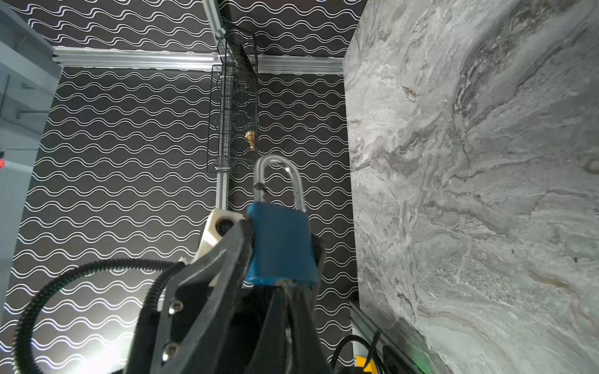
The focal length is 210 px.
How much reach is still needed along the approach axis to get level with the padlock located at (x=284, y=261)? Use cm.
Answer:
0.9 centimetres.
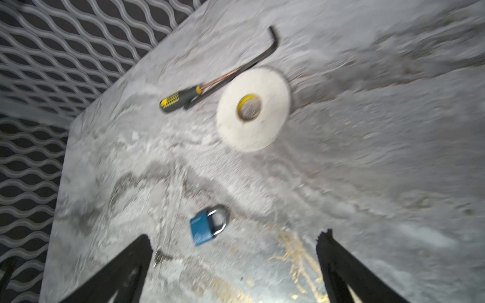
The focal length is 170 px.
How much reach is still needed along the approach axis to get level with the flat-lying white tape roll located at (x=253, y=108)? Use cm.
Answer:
18.7 centimetres.
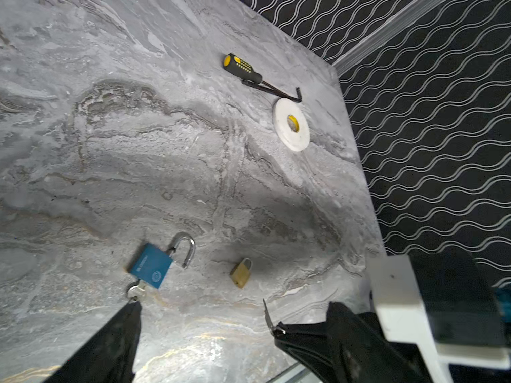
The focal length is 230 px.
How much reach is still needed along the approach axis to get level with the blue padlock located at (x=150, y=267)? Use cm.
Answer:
12.7 centimetres.
